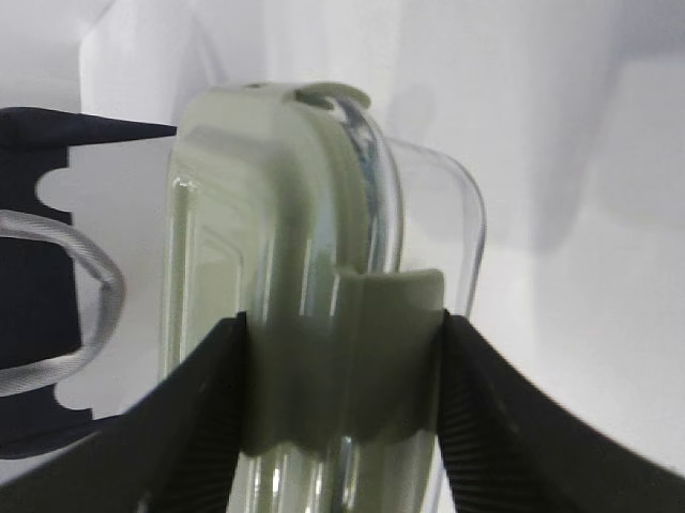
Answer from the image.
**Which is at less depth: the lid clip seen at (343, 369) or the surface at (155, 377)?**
lid clip seen at (343, 369)

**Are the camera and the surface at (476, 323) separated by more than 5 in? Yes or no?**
yes

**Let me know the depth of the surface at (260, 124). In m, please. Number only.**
0.117

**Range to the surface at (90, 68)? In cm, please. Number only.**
74.0

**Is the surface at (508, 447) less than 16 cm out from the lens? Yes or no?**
yes

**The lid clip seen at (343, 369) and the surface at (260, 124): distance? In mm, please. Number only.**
56

